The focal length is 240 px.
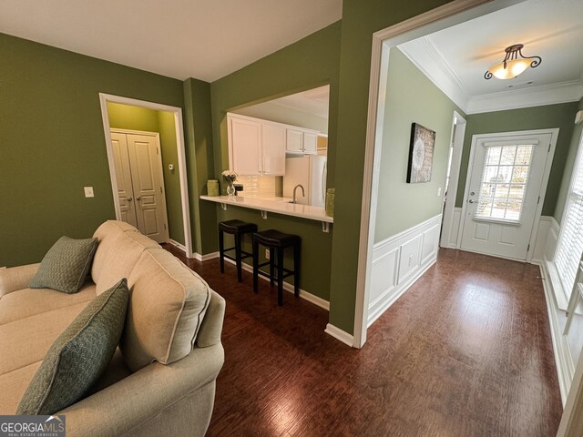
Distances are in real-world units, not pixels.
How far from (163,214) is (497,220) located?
19.4ft

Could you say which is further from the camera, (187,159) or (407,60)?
(187,159)

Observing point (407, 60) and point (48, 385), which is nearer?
point (48, 385)

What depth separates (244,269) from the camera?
3391 millimetres

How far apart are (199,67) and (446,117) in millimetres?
3297

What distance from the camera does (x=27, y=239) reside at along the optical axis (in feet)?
8.30

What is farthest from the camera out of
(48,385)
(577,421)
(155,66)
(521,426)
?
(155,66)

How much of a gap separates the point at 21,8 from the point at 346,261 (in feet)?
10.6

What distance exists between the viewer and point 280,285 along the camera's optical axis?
2467 mm

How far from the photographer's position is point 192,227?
380 centimetres

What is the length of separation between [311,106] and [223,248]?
3.01 meters

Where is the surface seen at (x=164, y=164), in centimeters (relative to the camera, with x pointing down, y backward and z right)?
(-98, -431, -231)

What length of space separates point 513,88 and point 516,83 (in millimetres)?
287

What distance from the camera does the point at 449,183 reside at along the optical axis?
437 cm

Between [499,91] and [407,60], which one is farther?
[499,91]

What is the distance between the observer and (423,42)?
7.19 ft

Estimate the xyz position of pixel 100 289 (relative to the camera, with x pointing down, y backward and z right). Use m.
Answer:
(0.46, -1.56, -1.25)

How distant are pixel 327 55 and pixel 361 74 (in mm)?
696

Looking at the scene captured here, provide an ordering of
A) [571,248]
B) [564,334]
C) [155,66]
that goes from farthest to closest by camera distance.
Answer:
[155,66]
[571,248]
[564,334]

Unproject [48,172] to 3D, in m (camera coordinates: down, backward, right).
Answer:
(-0.50, -2.56, -2.61)

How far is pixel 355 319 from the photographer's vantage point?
74.7 inches

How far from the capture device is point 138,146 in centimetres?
409

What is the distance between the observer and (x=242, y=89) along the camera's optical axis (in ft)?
9.69
